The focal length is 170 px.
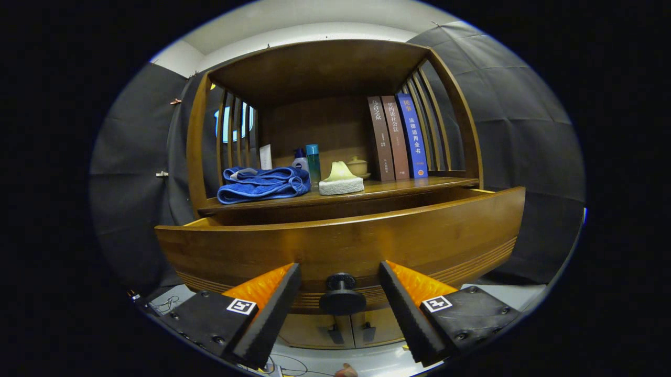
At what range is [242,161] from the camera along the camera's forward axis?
0.435 m

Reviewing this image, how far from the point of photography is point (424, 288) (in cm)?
8.5

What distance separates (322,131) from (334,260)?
21.04 inches

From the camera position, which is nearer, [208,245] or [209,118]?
[208,245]

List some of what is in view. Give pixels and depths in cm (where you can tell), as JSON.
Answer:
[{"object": "pale sponge", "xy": [341, 183], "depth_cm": 26.0}, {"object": "small lidded pot", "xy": [358, 166], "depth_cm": 47.7}, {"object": "small blue-capped bottle", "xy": [299, 159], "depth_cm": 52.0}, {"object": "countertop", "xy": [408, 185]}, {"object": "folded blue towel", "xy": [262, 184], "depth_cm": 29.5}, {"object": "wooden drawer", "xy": [341, 237], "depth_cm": 13.3}]

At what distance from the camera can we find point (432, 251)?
0.137m

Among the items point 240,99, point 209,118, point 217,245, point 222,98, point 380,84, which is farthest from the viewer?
point 209,118

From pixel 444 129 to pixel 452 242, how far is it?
316mm

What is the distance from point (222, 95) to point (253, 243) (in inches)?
18.23

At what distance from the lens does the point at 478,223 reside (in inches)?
5.31

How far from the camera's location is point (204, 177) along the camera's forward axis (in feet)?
2.760

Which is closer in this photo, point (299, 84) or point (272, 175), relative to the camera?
point (272, 175)

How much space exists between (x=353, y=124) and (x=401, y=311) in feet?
1.979

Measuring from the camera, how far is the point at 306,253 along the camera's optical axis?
134 mm

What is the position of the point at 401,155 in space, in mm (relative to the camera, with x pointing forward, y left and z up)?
(410, -159, 118)

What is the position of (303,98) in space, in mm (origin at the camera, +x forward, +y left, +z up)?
(515, 130, 401)

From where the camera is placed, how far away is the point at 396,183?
0.335 m

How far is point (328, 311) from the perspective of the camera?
10.2 centimetres
